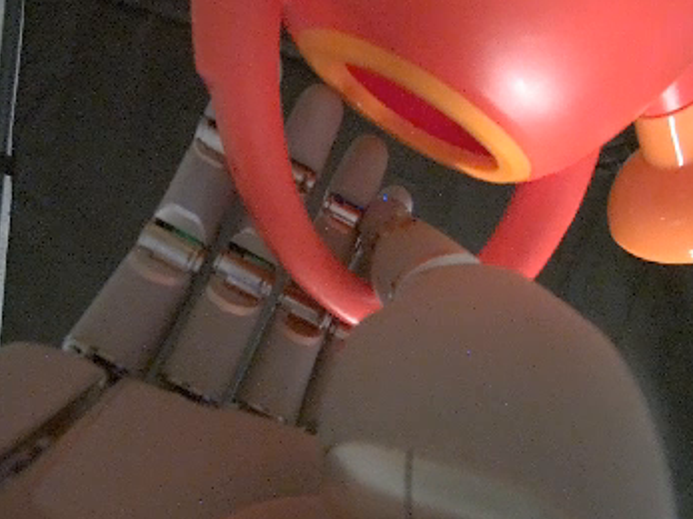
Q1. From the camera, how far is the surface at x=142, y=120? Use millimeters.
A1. About 551 mm.

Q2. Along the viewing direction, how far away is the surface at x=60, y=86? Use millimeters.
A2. Around 534 mm.

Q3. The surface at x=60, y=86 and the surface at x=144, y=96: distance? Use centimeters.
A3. They're about 10.0 cm apart.

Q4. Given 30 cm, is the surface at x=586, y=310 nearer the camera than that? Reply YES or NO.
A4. NO.

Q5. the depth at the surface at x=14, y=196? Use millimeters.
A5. The camera is 542 mm from the surface at x=14, y=196.

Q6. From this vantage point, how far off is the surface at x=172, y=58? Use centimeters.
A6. I'd say 54.8 cm.

